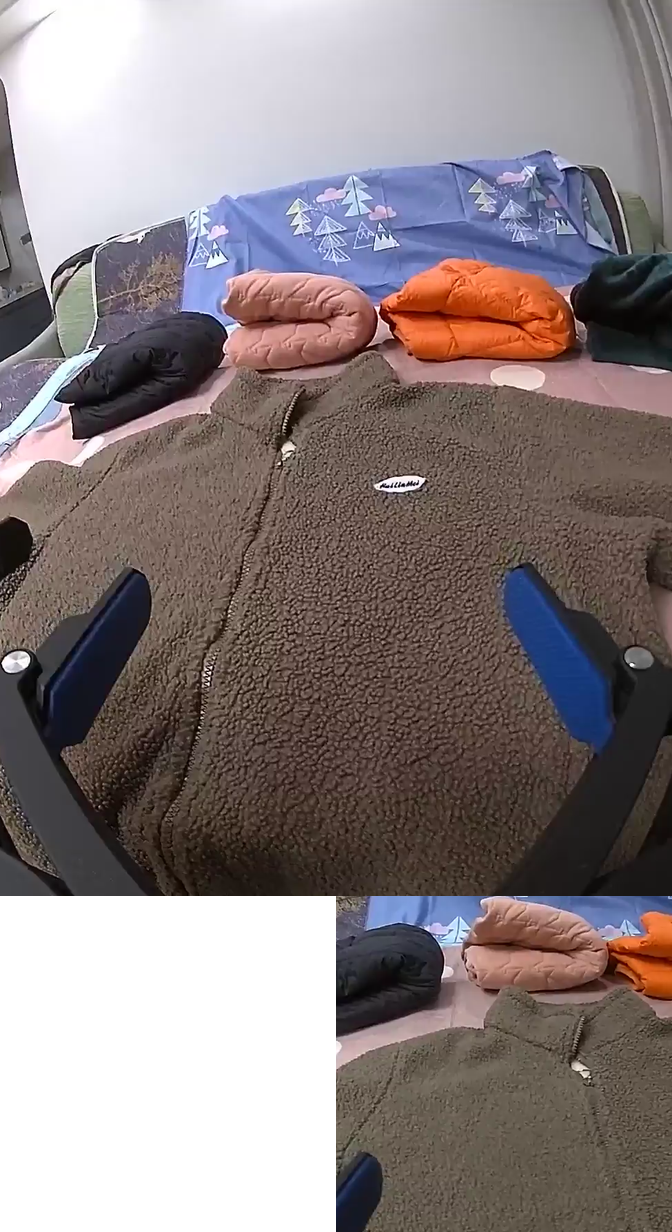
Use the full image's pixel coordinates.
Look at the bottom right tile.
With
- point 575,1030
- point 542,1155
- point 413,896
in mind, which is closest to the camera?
point 542,1155

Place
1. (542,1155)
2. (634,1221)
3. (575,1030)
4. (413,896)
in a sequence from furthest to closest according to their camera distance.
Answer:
(413,896)
(575,1030)
(542,1155)
(634,1221)

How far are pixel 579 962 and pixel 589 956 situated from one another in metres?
0.018

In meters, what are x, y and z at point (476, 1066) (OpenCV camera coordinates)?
(-0.027, 0.002, 0.378)

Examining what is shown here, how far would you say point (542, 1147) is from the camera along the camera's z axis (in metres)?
0.296

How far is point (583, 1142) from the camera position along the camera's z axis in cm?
29.8

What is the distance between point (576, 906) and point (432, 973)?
858 mm

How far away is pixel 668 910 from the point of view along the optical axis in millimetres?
1199

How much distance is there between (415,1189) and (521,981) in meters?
0.391

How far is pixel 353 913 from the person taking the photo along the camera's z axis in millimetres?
1243

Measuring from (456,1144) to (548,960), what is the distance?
1.205 feet

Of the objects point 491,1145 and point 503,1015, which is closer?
point 491,1145

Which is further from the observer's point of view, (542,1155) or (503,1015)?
(503,1015)

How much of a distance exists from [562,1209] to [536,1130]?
8.0 cm

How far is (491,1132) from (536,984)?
32.6cm

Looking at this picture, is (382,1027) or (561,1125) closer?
(561,1125)

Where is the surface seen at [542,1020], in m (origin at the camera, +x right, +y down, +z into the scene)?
(0.046, -0.052, 0.451)

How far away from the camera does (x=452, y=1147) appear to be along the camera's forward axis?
11.78 inches

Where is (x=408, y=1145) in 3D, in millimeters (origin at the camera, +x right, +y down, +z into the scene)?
(-80, 67, 303)

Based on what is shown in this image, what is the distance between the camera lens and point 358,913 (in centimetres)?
124.2

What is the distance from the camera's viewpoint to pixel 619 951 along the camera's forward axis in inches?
23.06

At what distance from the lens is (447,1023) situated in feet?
1.722

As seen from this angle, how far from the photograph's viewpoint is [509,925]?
559 mm
